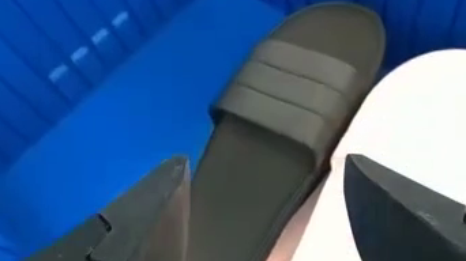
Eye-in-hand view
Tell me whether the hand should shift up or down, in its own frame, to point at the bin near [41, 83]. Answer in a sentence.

In the gripper frame, the vertical direction toward the bin near [41, 83] is down.

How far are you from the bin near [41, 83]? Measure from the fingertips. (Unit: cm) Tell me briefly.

44.0 cm.

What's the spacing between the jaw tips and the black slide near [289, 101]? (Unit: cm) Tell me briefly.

Roughly 24.1 cm.

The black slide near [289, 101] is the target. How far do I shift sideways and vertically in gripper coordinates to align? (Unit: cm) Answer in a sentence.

Move 3.2 cm to the right and 6.9 cm down.

